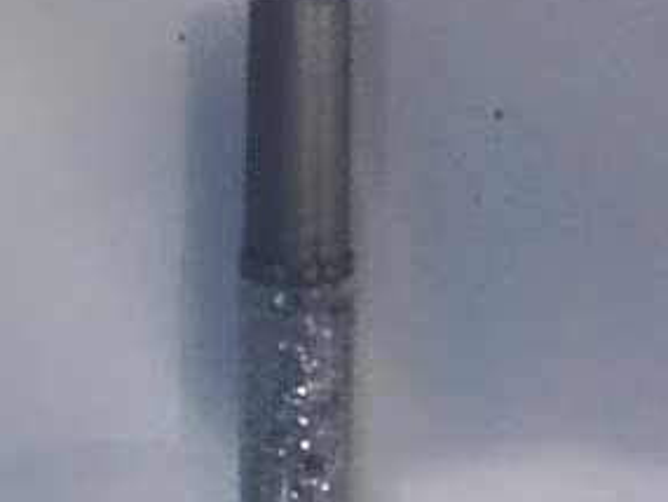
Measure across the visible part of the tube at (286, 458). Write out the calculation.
Real size ≈ 1.4 cm
Endpoints: (239, 458), (349, 458)
Apparent size = 349 − 239 = 110 px
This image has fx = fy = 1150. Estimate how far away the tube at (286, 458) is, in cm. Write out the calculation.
Depth = focal length × real size ÷ apparent size = 1150 × 1.4 ÷ 110 = 14.6 cm
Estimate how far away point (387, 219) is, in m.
0.14
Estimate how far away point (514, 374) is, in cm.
14.5
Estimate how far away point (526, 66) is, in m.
0.14
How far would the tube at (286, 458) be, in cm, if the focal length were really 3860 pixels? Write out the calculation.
Depth = focal length × real size ÷ apparent size = 3860 × 1.4 ÷ 110 = 49.1 cm
